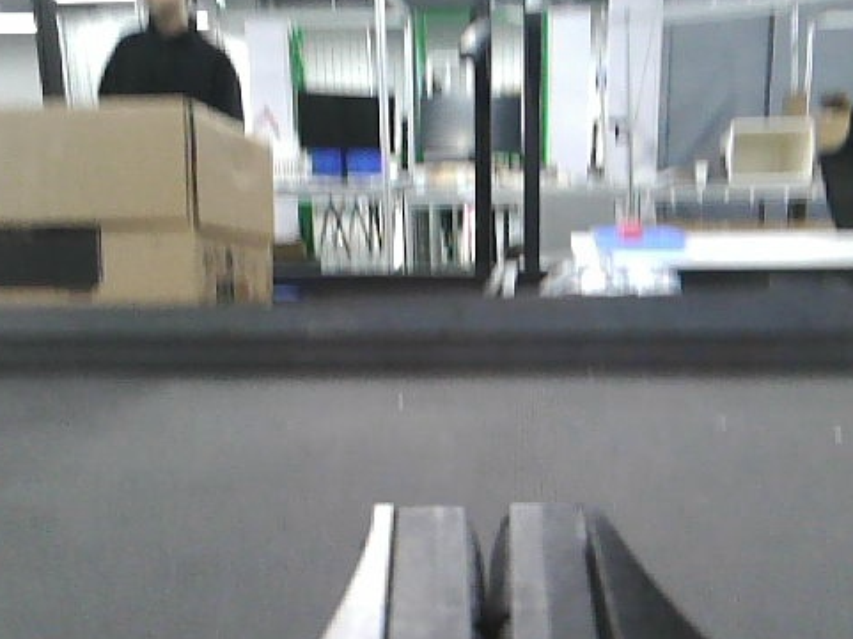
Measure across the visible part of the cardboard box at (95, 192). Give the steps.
True size ≈ 20.4 cm
Endpoints: (95, 110), (95, 300)
Size in the image = 300 - 110 = 190 px
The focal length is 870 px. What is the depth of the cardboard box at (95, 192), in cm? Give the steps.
Depth = focal length × true size / size in the image = 870 × 20.4 / 190 = 93.4 cm
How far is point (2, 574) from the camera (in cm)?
51.7
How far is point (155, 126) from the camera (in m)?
0.940
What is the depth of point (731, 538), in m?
0.539
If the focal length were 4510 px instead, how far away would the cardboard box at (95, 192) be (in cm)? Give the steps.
Depth = focal length × true size / size in the image = 4510 × 20.4 / 190 = 484.2 cm
